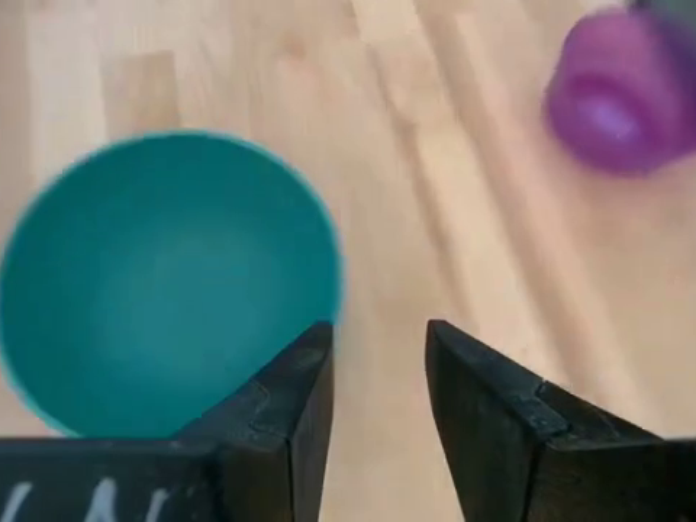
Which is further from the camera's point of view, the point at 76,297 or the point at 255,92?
the point at 255,92

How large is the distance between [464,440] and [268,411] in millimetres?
40

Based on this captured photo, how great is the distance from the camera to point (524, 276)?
30.1 cm

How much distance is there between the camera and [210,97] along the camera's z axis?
326 mm

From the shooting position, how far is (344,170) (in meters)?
0.316

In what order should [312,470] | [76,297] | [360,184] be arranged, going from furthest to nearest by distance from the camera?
[360,184] > [76,297] > [312,470]

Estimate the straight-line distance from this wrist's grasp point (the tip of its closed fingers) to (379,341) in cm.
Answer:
17.0

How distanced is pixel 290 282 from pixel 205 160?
3.10 inches

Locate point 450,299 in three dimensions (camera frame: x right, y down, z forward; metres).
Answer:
(0.063, 0.024, 0.291)

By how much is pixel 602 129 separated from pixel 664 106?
4.0 cm

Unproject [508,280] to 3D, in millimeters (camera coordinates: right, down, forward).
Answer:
(102, 13, 299)

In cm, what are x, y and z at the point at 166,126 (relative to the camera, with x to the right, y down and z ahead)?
(-12.3, -9.0, 31.4)

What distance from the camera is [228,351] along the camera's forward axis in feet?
0.857

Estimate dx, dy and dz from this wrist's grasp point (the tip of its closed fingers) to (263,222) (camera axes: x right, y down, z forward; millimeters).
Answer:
(-57, -41, 154)

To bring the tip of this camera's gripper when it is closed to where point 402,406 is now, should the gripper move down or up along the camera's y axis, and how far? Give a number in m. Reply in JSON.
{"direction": "down", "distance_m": 0.062}

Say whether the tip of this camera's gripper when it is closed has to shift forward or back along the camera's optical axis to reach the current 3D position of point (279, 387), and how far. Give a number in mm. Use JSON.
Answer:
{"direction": "back", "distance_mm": 39}

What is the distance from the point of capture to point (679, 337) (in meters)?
0.297

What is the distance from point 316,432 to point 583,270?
28.1 centimetres

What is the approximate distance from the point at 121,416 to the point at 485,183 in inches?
10.22

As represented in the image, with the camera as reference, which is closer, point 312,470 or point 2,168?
point 312,470

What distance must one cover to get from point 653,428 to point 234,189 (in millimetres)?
279

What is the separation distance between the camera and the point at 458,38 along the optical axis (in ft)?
1.211

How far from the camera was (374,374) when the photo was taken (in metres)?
0.269

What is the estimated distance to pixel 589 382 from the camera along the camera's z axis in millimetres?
281

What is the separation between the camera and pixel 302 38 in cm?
35.3

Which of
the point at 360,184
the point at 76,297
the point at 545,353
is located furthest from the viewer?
the point at 360,184

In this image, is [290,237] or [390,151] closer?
[290,237]
